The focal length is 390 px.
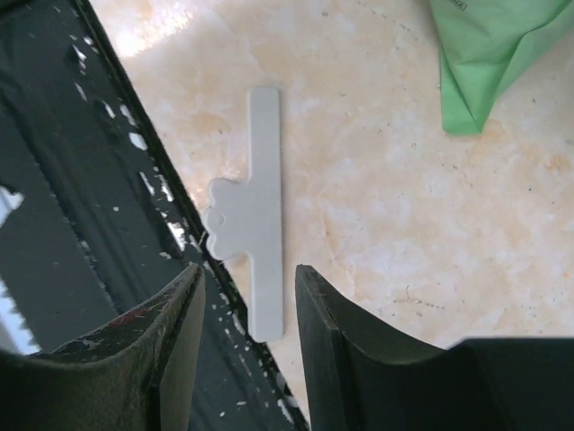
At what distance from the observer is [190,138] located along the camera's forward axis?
22.7cm

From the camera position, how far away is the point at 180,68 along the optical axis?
22.4 cm

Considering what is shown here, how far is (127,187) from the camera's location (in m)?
0.224

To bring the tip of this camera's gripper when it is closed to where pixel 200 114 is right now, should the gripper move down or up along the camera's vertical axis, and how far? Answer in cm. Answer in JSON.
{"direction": "up", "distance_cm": 8.1}

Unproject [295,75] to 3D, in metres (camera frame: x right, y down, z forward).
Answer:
(0.005, -0.082, 0.229)

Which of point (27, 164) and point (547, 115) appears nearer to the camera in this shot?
point (27, 164)

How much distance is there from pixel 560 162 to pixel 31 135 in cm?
31.6

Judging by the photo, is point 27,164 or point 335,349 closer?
point 335,349

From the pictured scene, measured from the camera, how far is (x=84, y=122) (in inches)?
8.65

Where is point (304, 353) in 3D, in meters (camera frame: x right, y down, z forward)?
(0.005, 0.044, 0.123)

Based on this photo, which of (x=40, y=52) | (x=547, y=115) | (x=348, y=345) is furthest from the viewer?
(x=547, y=115)

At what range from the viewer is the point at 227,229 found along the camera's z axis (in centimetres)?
23.2

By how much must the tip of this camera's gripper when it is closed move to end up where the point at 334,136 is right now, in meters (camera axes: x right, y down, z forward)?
(0.042, -0.069, 0.085)

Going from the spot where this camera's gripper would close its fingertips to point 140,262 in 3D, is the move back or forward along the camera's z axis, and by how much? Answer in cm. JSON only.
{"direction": "forward", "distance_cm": 7.9}

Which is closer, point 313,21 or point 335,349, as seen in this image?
point 335,349

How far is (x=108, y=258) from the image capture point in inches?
8.85

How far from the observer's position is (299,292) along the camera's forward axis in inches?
5.30

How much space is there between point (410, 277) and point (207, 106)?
0.525 ft

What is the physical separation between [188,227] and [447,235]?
6.18 inches

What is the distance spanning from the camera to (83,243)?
0.727ft

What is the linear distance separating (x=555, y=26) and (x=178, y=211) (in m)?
0.212

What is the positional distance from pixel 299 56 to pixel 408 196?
10.6cm

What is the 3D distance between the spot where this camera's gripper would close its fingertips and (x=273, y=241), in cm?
8.6

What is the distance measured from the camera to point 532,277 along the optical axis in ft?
0.814

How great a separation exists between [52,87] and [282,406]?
237 mm

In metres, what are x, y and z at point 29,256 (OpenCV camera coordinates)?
(-0.152, 0.024, 0.218)

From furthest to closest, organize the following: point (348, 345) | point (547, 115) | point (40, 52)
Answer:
point (547, 115), point (40, 52), point (348, 345)
